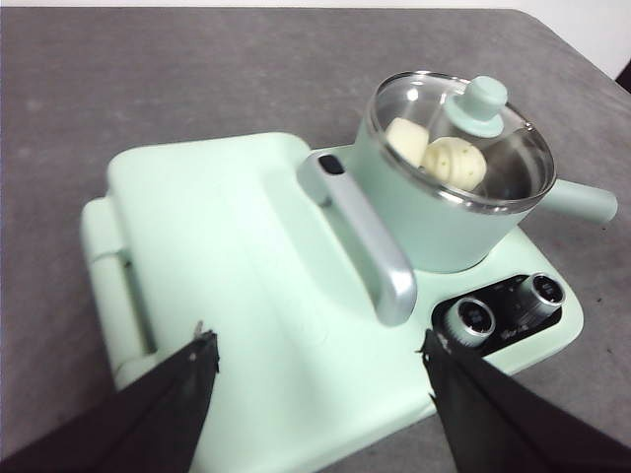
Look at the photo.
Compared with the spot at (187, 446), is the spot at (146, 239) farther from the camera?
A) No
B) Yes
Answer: B
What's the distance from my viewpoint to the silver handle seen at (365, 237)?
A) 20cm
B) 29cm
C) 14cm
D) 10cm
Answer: B
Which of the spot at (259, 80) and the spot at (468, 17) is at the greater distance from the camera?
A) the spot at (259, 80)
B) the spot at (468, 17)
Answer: B
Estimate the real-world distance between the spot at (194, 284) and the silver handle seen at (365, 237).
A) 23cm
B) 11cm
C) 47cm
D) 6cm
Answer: B
